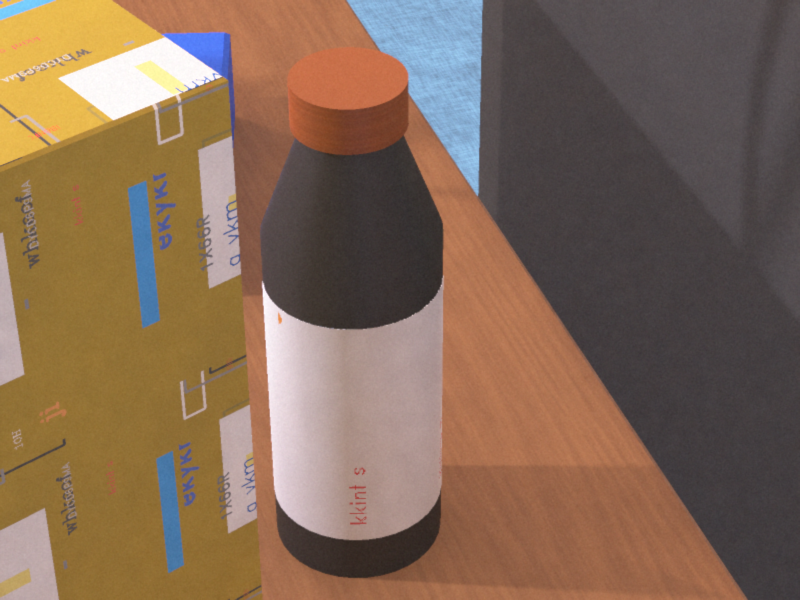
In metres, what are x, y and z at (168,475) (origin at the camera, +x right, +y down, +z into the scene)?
(-0.049, 0.037, 0.425)

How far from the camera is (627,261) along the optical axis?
96.5cm

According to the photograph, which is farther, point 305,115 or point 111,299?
point 305,115

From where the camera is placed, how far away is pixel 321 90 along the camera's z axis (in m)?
0.491

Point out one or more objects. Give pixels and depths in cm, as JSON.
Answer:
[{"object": "bottle", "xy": [353, 323], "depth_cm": 51.2}]

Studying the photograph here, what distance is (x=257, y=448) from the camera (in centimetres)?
61.2

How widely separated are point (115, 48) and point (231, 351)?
69 mm

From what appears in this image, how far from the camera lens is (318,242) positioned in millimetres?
503

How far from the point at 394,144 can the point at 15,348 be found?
0.148 m

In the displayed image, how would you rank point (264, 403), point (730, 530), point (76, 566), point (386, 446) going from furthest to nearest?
point (730, 530)
point (264, 403)
point (386, 446)
point (76, 566)

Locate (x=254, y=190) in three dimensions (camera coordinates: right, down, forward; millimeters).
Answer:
(-52, -40, 724)

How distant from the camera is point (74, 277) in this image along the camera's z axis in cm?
38.1

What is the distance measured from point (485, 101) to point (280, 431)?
59.5 cm

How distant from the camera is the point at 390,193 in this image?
0.501 metres

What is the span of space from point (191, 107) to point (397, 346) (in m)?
0.154

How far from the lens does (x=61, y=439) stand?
400 mm

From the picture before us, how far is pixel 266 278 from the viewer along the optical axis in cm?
52.3

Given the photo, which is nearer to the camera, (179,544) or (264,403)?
(179,544)
